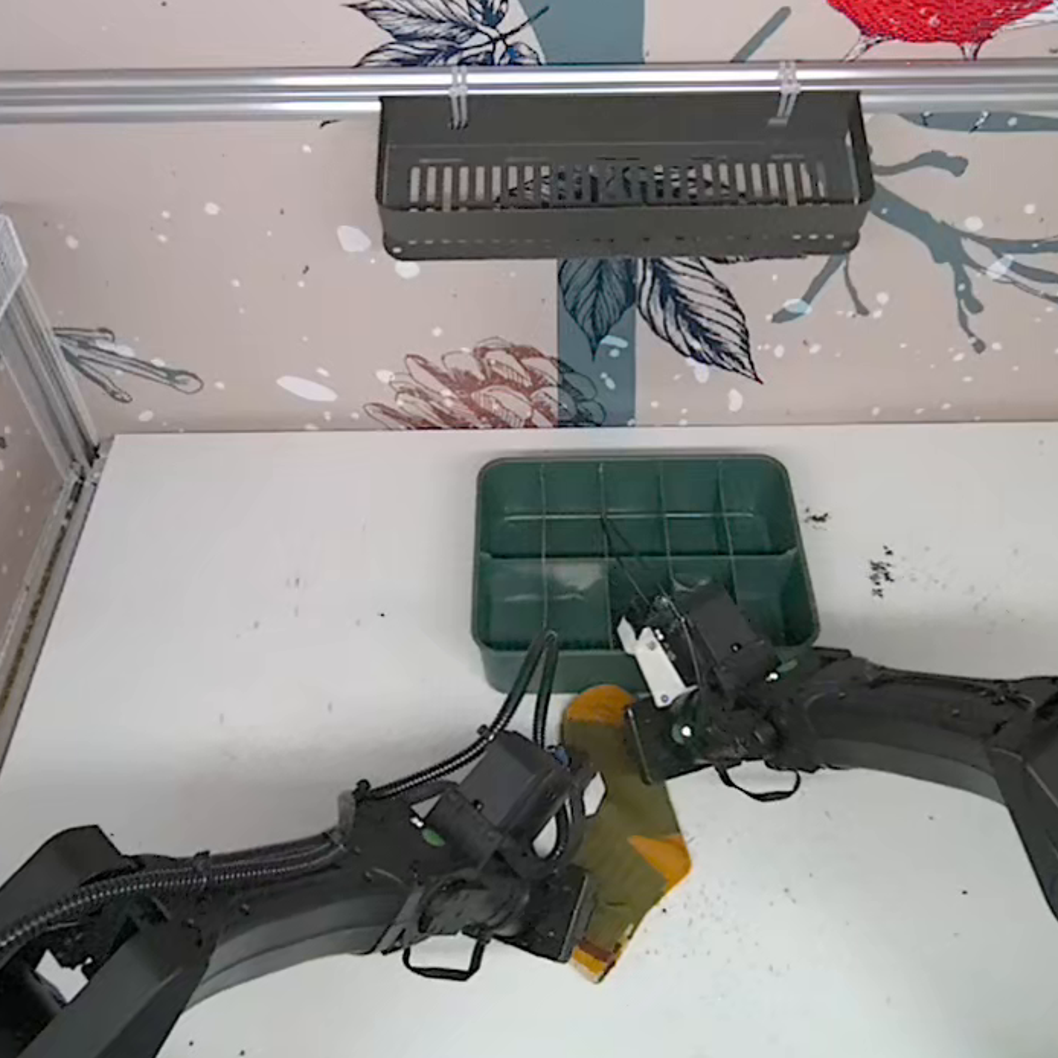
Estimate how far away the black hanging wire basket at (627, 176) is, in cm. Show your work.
Physical span ≈ 16.5 cm
Opposite edges: (627, 90), (627, 261)
Span in the image = 261 - 90 = 171 px
Focal length ≈ 1110 px
Depth = focal length * physical span / span in the image = 1110 * 16.5 / 171 = 107.1 cm
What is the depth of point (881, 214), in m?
1.066
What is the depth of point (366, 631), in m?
1.081
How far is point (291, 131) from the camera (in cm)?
99.8
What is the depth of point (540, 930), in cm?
77.6
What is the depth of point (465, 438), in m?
1.256
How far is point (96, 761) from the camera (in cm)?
97.8
